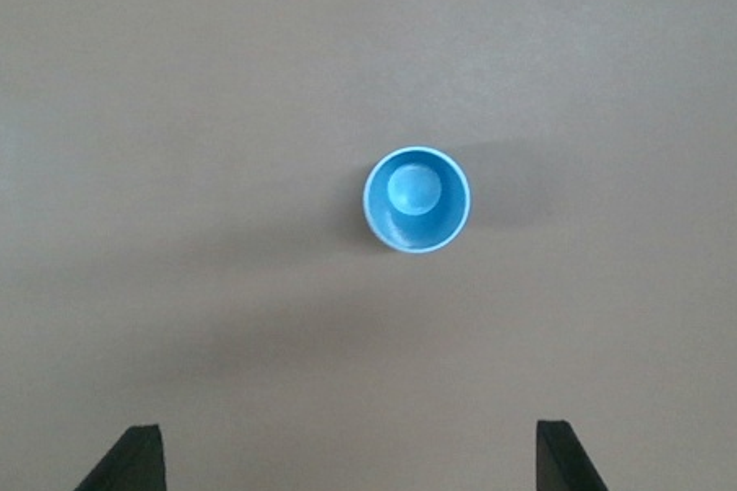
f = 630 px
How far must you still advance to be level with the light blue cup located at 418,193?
In the pointing direction, the distance still to close between the jaws and the light blue cup located at 418,193 is 40.7 cm.

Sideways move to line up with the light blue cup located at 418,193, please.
I need to move sideways to line up with the light blue cup located at 418,193, and the move is 3.8 cm right.

